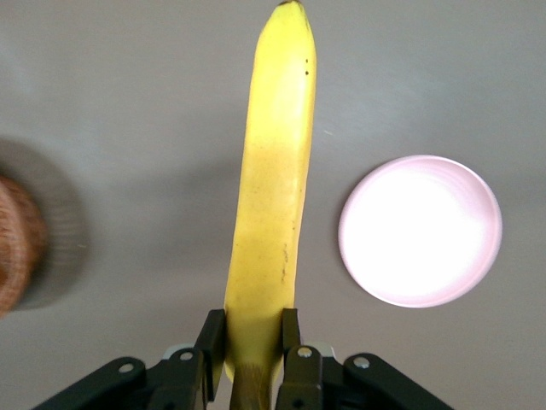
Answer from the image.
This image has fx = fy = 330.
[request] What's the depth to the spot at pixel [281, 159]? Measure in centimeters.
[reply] 15.0 cm
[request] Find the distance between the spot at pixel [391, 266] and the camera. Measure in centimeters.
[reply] 43.7 cm
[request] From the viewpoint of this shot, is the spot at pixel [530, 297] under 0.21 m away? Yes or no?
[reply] no
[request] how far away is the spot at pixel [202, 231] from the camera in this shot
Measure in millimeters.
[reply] 452 mm
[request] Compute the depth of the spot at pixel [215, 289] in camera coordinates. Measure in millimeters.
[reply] 466 mm
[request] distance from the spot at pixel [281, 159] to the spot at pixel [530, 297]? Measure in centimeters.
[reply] 47.8 cm
